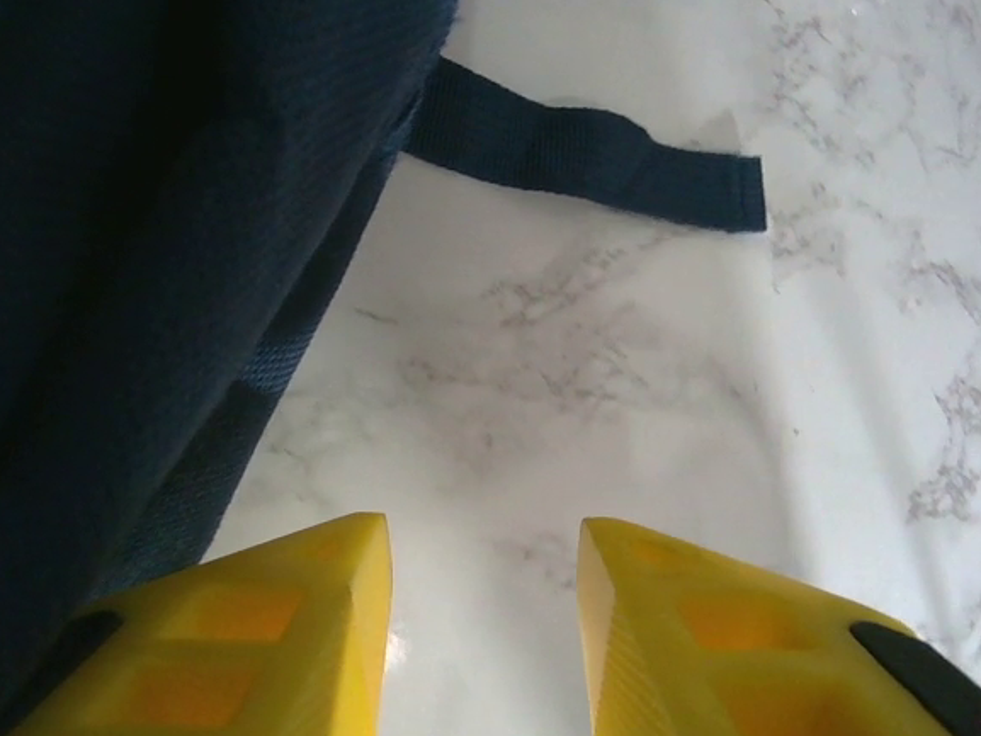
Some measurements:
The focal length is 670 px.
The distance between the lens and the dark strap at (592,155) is 16.9cm.
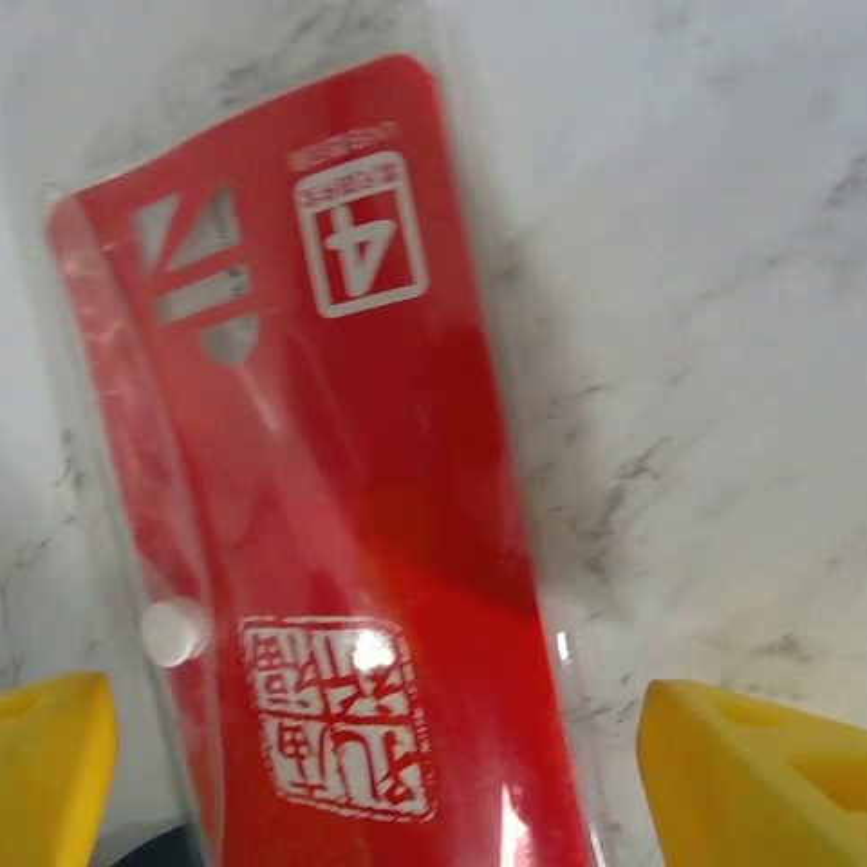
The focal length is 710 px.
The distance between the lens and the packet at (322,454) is 11.6cm.
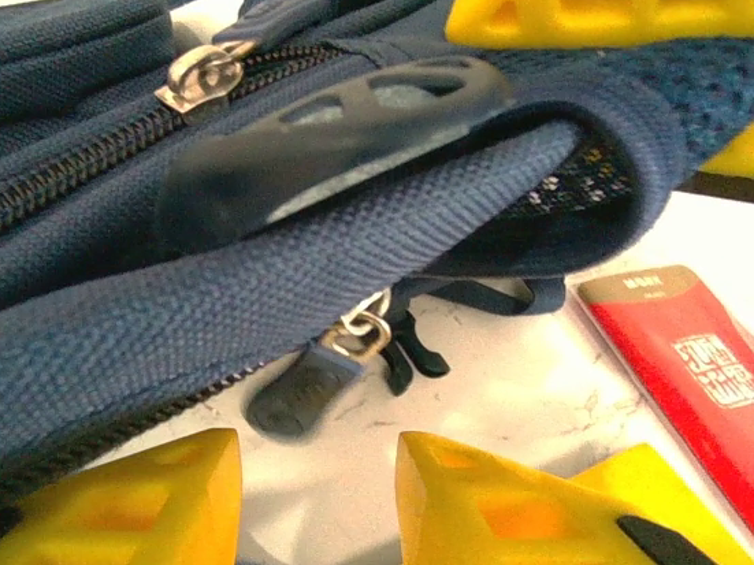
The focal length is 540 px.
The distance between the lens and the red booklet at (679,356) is 25.0cm.
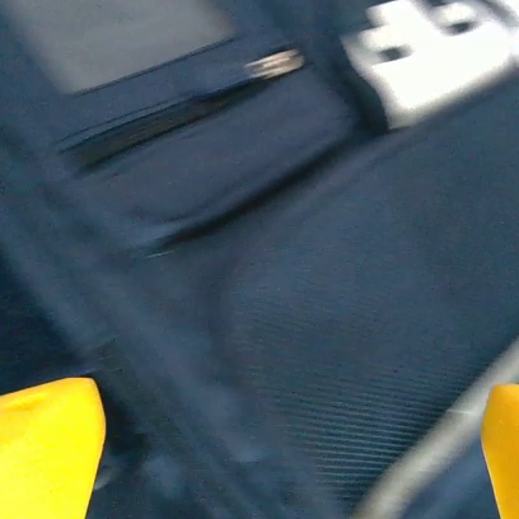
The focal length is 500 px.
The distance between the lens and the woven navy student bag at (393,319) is 18.8cm.
